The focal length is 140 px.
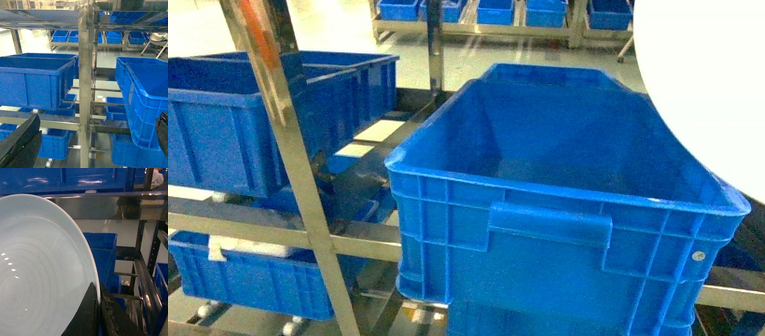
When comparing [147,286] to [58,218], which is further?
[147,286]

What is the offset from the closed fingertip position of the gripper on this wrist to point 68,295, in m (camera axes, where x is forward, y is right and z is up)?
(0.010, -0.021, -0.010)

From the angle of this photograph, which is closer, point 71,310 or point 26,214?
point 71,310

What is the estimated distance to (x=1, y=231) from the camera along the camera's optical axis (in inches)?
5.72

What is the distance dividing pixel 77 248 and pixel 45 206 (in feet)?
0.141

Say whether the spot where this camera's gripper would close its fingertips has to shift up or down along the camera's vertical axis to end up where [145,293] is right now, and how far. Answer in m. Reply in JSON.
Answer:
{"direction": "down", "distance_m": 0.165}

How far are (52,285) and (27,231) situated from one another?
58 millimetres

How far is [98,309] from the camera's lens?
0.085 m

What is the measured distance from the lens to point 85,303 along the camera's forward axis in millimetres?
75

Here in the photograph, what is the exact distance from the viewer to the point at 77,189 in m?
0.276

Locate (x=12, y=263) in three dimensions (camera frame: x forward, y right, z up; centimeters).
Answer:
(13.8, -7.0, -1.1)

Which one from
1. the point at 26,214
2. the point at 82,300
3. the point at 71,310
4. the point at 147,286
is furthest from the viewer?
the point at 147,286

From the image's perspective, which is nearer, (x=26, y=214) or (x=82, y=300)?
(x=82, y=300)

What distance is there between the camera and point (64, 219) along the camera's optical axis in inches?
4.11

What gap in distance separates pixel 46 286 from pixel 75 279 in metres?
0.031

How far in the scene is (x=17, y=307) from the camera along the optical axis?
0.418 ft

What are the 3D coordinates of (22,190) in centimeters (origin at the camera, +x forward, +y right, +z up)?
(30.9, -13.4, 13.4)

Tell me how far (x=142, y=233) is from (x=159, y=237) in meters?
0.139

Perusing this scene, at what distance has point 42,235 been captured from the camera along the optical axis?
0.419 feet

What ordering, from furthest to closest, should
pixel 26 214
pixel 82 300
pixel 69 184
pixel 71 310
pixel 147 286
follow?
pixel 147 286, pixel 69 184, pixel 26 214, pixel 71 310, pixel 82 300

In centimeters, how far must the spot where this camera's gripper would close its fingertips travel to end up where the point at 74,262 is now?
2.5

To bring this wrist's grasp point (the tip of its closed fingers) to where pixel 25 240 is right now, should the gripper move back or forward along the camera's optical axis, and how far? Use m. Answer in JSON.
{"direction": "forward", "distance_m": 0.035}

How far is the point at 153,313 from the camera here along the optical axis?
0.512 meters

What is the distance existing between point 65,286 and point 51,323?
3.2 centimetres

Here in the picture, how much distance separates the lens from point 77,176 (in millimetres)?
267

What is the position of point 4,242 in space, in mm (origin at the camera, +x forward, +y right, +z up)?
(145, -82, 10)

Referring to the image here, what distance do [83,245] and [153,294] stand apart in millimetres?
606
